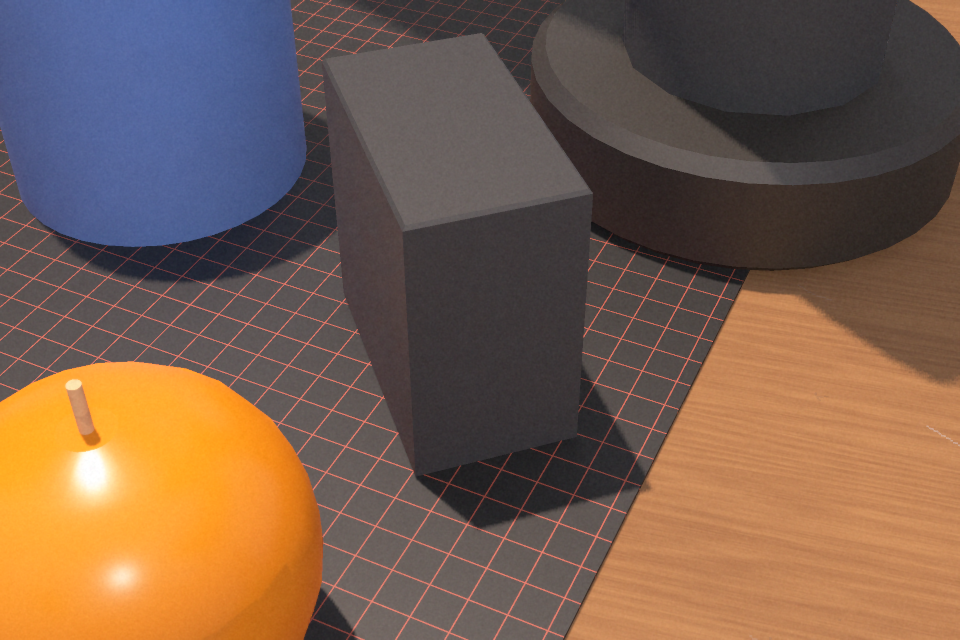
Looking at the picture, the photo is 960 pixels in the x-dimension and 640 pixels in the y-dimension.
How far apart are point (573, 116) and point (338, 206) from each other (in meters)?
0.073

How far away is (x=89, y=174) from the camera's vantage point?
1.113ft

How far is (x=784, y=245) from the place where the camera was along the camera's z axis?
33.5 centimetres

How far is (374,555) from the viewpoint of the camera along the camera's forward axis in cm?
27.3

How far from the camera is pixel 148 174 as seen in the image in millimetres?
339

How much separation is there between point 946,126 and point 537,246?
0.143 metres

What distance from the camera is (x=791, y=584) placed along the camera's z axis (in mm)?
268

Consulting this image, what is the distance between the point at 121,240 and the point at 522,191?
5.83 inches

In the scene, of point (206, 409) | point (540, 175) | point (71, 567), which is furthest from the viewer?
point (540, 175)

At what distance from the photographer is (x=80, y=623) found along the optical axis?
0.642 ft

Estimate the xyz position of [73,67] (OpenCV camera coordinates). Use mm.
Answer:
(-101, -63, 318)

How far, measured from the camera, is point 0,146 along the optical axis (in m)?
0.392

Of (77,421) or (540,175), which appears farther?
(540,175)

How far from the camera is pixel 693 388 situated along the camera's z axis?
31.3 cm

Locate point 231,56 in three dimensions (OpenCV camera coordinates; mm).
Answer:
(-64, -68, 331)

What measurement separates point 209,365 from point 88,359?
0.031m

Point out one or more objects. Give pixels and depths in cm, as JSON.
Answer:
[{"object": "box", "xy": [459, 248], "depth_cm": 25.0}]

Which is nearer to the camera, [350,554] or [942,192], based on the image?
[350,554]
